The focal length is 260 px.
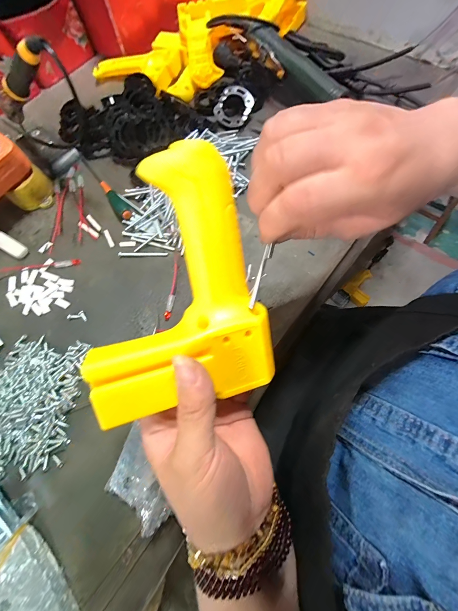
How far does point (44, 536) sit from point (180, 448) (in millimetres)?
193

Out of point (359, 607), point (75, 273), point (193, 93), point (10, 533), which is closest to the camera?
point (359, 607)

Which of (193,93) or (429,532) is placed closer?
(429,532)

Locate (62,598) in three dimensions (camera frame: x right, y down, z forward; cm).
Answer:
(-12.8, 22.5, 19.8)

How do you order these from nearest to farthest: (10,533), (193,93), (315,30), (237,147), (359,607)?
(359,607), (10,533), (237,147), (193,93), (315,30)

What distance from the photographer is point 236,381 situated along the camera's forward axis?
0.17 metres

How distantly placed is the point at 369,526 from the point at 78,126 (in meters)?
0.56

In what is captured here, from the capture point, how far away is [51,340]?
0.29m

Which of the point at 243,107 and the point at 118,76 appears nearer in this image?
the point at 243,107

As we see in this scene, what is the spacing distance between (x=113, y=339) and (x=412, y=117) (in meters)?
0.30

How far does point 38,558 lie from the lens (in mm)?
202

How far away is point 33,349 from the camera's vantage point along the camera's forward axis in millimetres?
282

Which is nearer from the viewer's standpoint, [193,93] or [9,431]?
[9,431]

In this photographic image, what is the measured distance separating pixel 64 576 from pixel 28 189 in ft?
1.34

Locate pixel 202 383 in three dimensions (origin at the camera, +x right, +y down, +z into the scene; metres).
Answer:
(-0.015, 0.042, 0.140)

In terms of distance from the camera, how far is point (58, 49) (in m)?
0.45

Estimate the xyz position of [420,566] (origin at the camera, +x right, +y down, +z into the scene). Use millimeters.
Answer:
(87, 118, 117)

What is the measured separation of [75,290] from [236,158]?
0.28m

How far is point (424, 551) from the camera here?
0.389 ft

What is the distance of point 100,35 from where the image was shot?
47.2cm

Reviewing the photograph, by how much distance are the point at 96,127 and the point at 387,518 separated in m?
0.55

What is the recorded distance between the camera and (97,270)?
319mm

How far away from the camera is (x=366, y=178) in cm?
12.4
